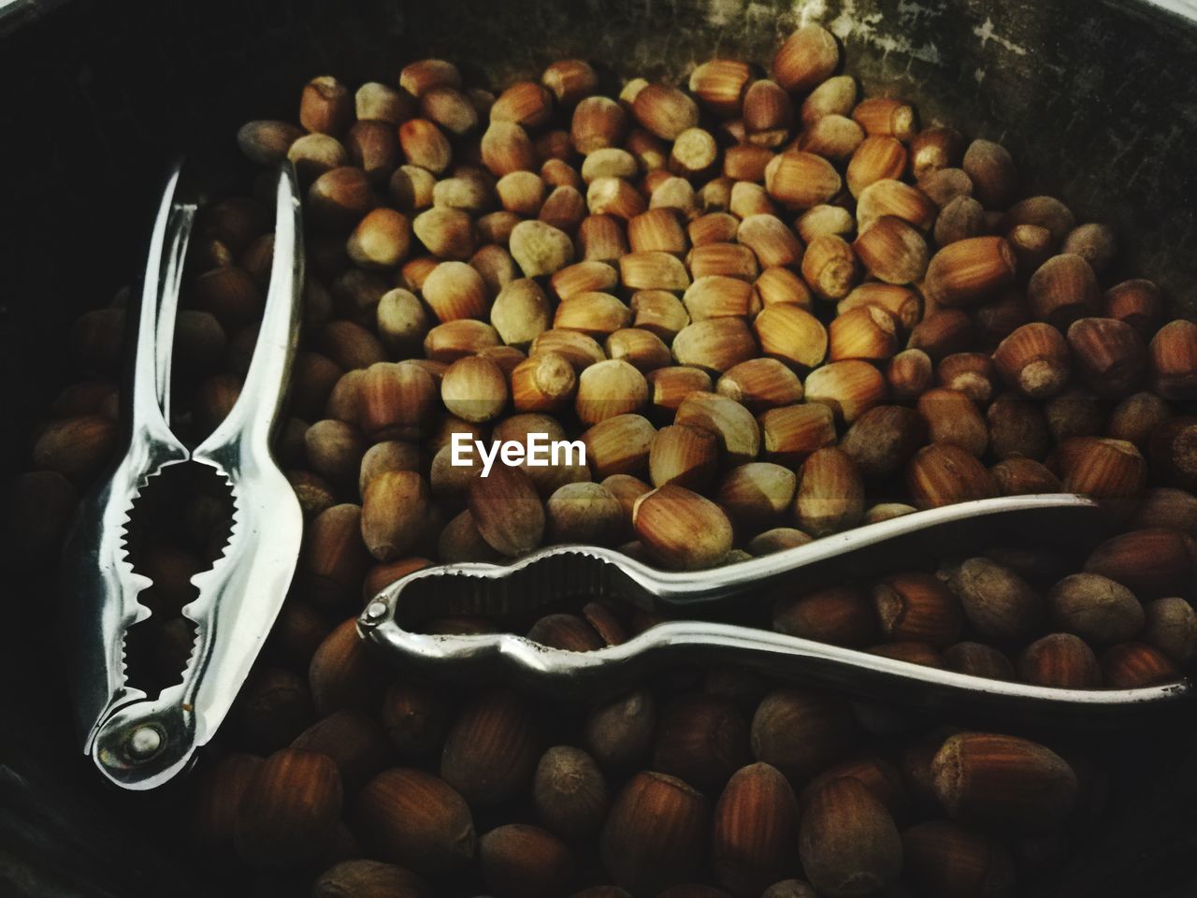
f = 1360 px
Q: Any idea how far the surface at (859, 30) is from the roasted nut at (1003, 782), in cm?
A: 17.3 cm
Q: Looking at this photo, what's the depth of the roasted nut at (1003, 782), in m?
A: 0.210 m
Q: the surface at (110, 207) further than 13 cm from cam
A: yes
